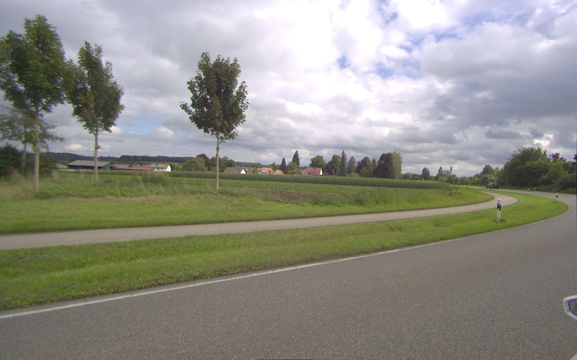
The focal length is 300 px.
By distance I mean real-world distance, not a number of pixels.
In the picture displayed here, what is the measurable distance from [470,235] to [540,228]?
375cm

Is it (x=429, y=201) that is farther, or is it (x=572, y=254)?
(x=429, y=201)

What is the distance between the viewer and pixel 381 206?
58.7 feet

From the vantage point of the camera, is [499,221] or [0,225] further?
[499,221]

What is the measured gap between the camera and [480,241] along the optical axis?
8.14m

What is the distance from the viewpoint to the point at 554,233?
949cm

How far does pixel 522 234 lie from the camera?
9271 mm

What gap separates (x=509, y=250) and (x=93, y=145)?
63.7ft

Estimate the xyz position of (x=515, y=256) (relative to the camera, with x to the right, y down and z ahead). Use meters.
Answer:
(4.85, 1.54, 6.39)

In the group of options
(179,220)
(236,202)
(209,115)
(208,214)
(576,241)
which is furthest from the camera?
(209,115)

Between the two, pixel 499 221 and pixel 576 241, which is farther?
pixel 499 221

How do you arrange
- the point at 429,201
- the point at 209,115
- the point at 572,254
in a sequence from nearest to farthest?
1. the point at 572,254
2. the point at 209,115
3. the point at 429,201

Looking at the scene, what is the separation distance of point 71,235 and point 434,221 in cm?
1311

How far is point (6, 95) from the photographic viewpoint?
1125 cm

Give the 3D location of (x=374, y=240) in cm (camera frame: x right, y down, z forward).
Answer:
(217, 143, 761)

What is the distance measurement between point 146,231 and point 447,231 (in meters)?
9.19

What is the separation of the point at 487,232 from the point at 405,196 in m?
13.9

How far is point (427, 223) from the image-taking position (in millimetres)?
11846

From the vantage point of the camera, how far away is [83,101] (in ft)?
52.4

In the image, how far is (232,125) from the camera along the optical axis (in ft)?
54.7

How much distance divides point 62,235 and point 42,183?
840cm

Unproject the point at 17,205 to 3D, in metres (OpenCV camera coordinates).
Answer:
(-9.45, 0.78, 10.25)

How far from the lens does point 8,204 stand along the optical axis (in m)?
10.5
